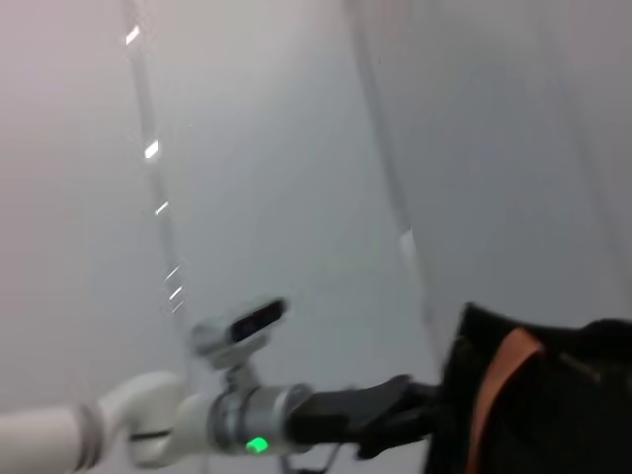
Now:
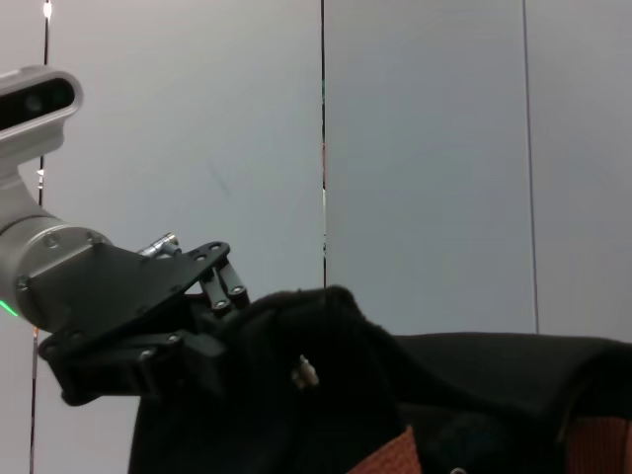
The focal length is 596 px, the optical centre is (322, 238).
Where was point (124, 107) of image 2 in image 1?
[239, 238]
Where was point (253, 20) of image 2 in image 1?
[322, 135]
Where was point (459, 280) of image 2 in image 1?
[572, 313]
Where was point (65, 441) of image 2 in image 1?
out of view
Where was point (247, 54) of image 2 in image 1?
[324, 164]
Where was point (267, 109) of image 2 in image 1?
[352, 204]
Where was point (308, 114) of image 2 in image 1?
[388, 197]
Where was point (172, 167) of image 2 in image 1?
[288, 276]
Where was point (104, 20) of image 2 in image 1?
[207, 173]
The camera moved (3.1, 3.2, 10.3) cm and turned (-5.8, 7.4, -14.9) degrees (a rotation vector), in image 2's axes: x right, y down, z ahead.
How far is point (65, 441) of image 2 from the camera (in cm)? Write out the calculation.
Match in image 1: out of view, so can't triangulate
Depth ≈ 74.2 cm
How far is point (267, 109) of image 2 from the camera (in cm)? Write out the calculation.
Match in image 1: (352, 204)
Lens distortion: small
With the camera's turn undone = (352, 204) rotated by (5.8, -7.4, 14.9) degrees = (291, 142)
Disparity in y = 142 - 109 = 33 px
Pixels from centre = 142 - 238 = -96 px
Depth = (focal length × move down - pixels from centre × move ahead) / disparity = (596 × 3.2 - (-96) × 10.3) / 33 = (1907.2 - (-988.8)) / 33 = 2896 / 33 = 87.8 cm
